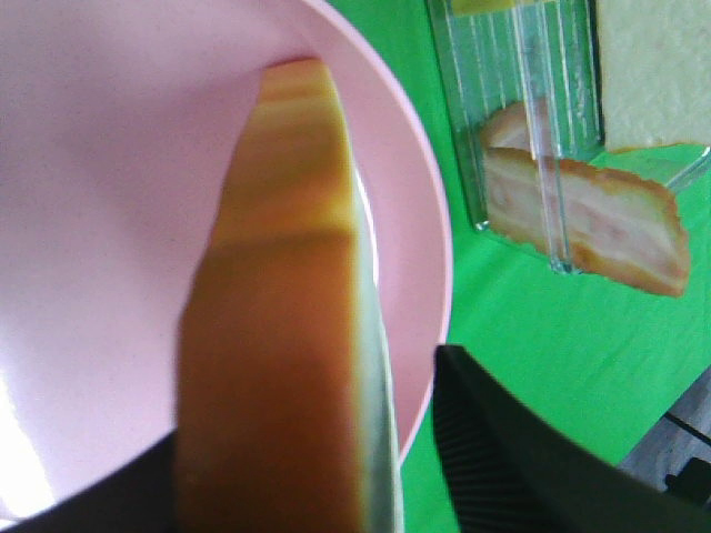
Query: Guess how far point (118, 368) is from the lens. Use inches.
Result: 6.3 inches
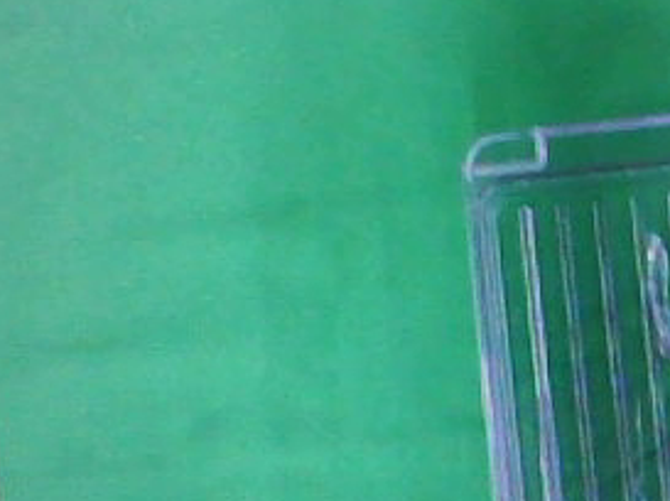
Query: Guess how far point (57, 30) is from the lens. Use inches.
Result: 14.3 inches
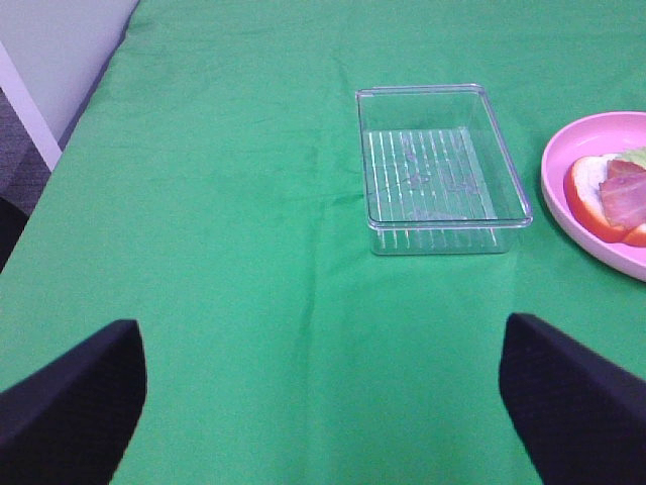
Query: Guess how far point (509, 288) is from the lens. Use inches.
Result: 16.5 inches
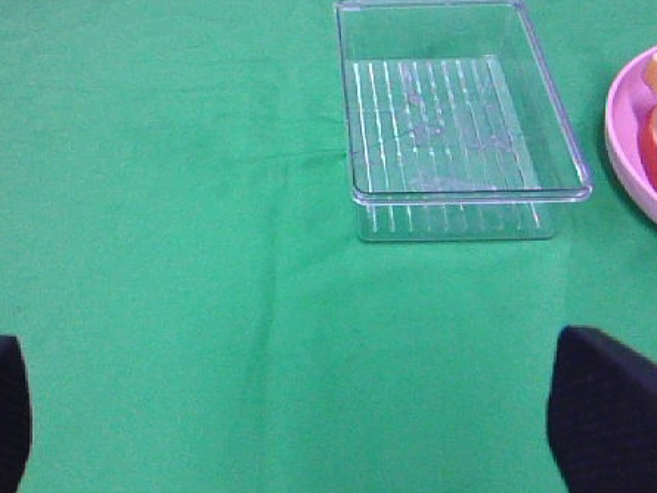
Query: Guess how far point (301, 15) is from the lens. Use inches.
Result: 22.9 inches
